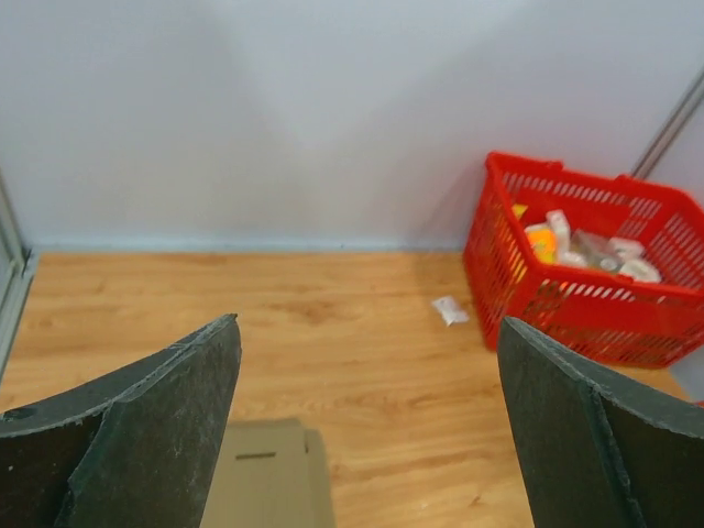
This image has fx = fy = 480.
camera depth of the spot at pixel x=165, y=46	65.6 cm.
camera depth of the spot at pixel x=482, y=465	67.5 cm.
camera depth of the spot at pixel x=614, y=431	7.6 cm.
